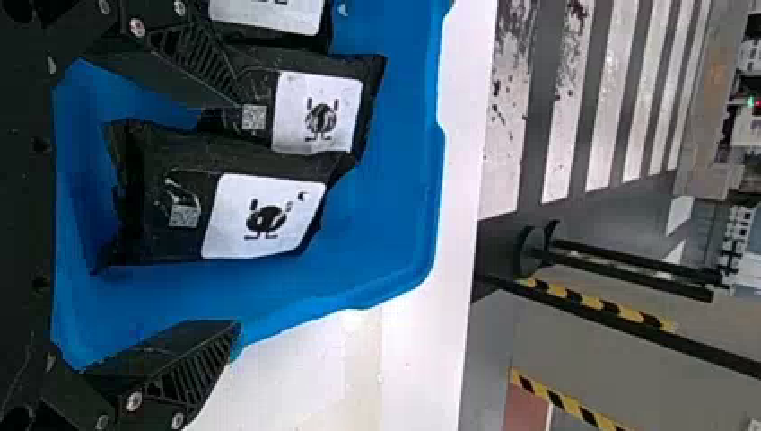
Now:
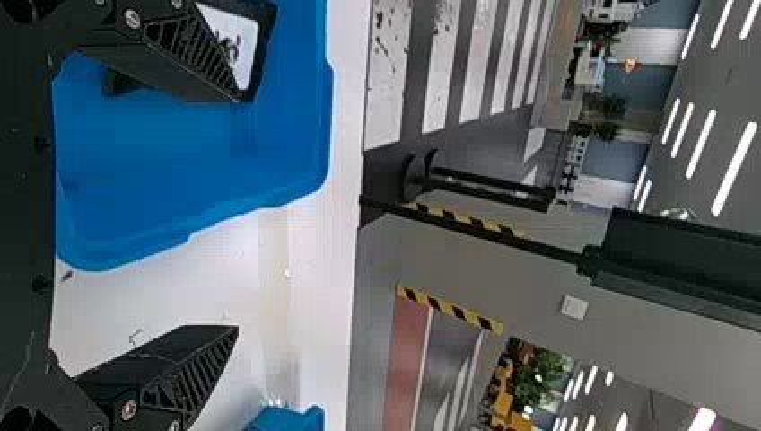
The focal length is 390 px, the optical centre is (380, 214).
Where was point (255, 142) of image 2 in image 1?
[347, 221]
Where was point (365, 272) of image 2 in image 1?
[474, 353]
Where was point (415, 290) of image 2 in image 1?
[532, 379]
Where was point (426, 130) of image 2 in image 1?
[546, 199]
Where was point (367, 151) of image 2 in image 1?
[480, 221]
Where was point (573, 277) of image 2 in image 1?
[757, 394]
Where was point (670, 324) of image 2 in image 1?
out of view
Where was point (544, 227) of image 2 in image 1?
[707, 320]
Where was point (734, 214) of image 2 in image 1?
out of view
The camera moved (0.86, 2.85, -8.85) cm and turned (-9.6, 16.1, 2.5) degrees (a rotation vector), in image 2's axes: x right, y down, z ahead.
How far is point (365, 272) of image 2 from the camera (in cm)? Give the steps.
In image 1: (474, 353)
Lens distortion: small
With the camera's turn undone = (474, 353) rotated by (9.6, -16.1, -2.5) degrees = (365, 278)
Disparity in y = 278 - 272 = 6 px, too small to triangulate
Depth ≈ 240.6 cm
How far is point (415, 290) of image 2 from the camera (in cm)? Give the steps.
In image 1: (532, 379)
Lens distortion: small
With the camera's turn undone = (532, 379) rotated by (9.6, -16.1, -2.5) degrees = (416, 295)
Disparity in y = 295 - 290 = 5 px, too small to triangulate
Depth ≈ 278.7 cm
